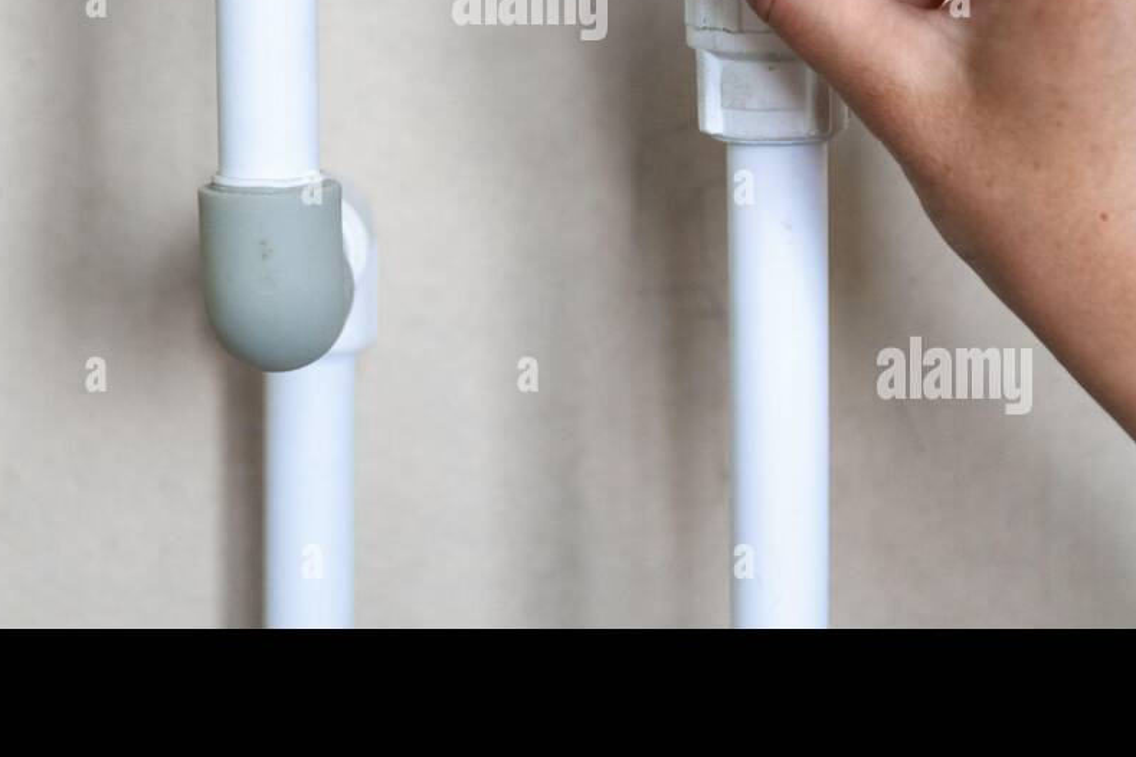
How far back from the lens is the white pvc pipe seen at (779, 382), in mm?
617

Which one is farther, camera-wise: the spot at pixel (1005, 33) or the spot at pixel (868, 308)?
spot at pixel (868, 308)

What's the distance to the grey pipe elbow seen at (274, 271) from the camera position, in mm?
593

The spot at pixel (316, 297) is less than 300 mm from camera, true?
nope

